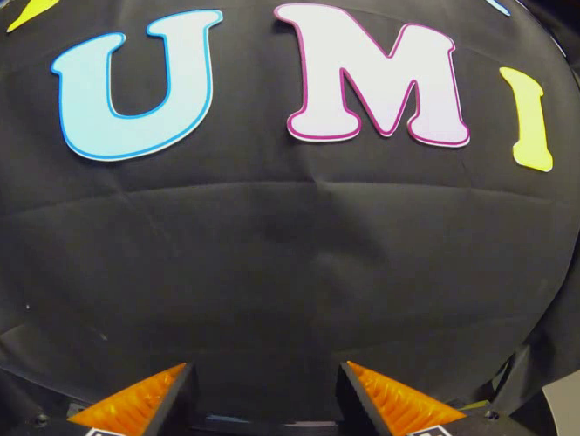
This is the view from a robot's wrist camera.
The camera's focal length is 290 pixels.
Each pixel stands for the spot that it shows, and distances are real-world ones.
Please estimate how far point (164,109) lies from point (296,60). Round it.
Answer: 23 cm
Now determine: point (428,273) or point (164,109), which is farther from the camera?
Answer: point (428,273)
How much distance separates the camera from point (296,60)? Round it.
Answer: 40 cm
